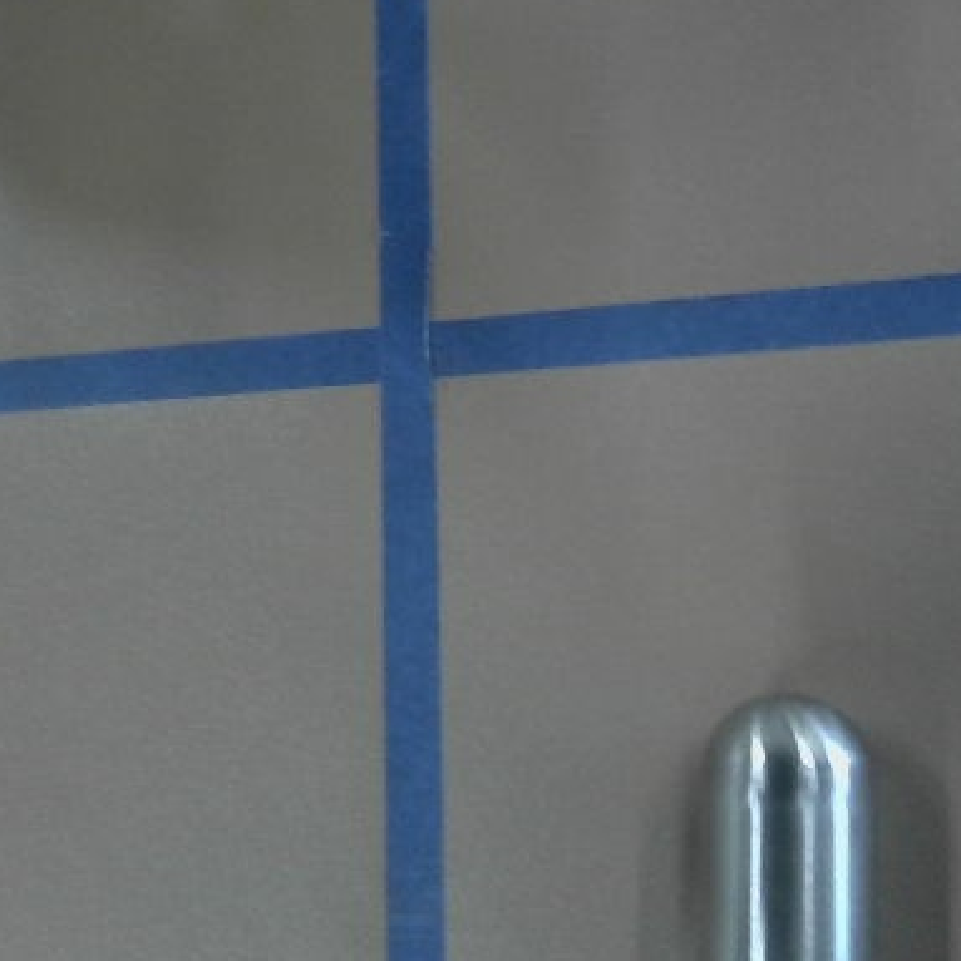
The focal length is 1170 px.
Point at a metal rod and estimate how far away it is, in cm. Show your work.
Pixel: (789, 759)
Opposite edges: (713, 873), (866, 873)
Apparent span = 866 − 713 = 153 px
True span ≈ 2.2 cm
Distance = focal length × true span / apparent span = 1170 × 2.2 / 153 = 16.8 cm
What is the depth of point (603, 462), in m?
0.191
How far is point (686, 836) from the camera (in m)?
0.181
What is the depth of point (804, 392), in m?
0.185
